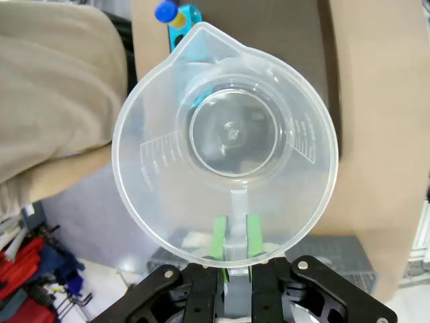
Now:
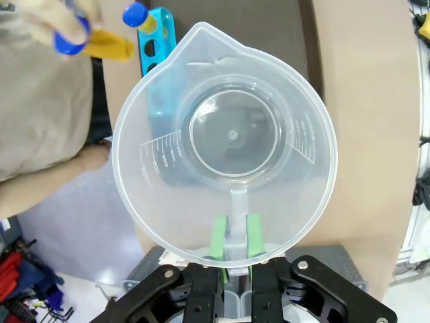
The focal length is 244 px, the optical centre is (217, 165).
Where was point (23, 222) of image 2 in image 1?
[48, 208]
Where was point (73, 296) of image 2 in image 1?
[93, 282]
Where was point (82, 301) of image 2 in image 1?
[102, 288]
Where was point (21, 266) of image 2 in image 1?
[43, 250]
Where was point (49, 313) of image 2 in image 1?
[67, 298]
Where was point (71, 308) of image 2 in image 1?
[90, 294]
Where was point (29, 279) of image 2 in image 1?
[50, 264]
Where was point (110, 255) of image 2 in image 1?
[132, 242]
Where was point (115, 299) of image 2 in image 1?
[133, 287]
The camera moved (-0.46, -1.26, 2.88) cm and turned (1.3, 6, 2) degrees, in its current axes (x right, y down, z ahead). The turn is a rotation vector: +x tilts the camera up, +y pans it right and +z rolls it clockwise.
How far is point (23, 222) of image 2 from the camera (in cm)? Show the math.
In image 1: (48, 208)
Lens distortion: too large to triangulate
Depth ≈ 192.4 cm
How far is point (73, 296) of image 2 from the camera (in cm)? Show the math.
In image 1: (93, 282)
Lens distortion: too large to triangulate
Depth ≈ 214.5 cm
